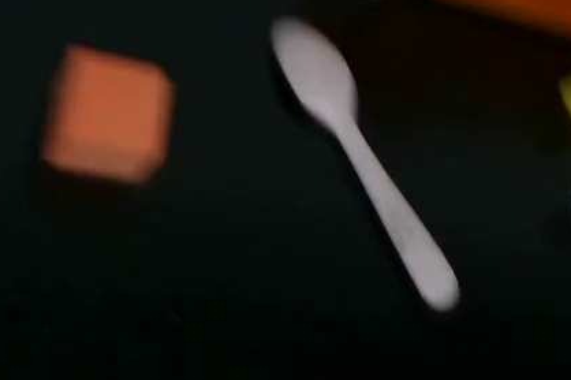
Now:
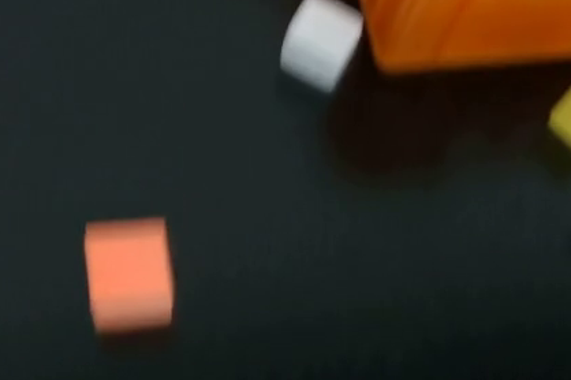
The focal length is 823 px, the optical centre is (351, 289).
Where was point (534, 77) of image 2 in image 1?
[550, 36]
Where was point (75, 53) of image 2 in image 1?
out of view
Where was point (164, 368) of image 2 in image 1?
[110, 227]
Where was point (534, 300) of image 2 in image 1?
[502, 263]
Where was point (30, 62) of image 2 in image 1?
out of view
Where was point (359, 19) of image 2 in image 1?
out of view
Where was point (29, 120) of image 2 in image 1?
out of view
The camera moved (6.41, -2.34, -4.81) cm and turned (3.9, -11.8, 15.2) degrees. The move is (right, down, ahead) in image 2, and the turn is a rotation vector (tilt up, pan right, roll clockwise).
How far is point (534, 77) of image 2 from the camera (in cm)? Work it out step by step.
Same point in image 1: (550, 36)
Lens distortion: small
With the camera's turn undone = (550, 36) rotated by (-3.9, 11.8, -15.2) degrees = (661, 14)
Parallax in x = 661 − 534 = 127 px
Pixels from centre = 661 − 351 = 310 px
Depth = (focal length × move right − pixels from centre × move ahead) / parallax = (823 × 6.41 − 310 × (-4.81)) / 127 = (5275.43 − (-1491.1)) / 127 = 6766.53 / 127 = 53.3 cm
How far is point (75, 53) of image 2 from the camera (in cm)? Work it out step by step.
Same point in image 1: out of view, so can't triangulate
Estimated depth ≈ 46.9 cm
